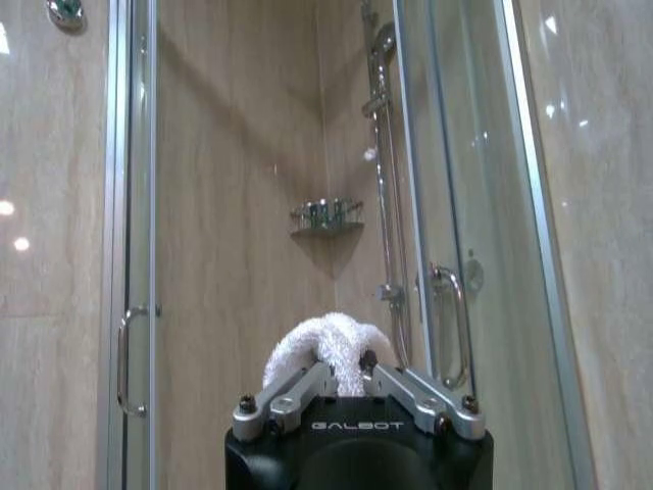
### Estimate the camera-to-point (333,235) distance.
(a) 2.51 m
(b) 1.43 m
b

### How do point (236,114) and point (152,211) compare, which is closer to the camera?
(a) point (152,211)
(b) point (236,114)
a

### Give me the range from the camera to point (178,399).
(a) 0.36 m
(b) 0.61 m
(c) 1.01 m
c

